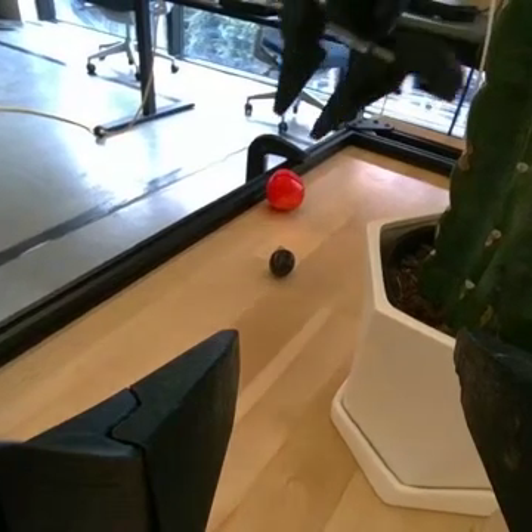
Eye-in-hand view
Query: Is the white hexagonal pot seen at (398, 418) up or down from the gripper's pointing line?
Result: The gripper should go down.
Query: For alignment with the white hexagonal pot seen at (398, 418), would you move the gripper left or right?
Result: Right, I think.
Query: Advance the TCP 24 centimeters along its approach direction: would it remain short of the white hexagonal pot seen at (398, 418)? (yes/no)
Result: No
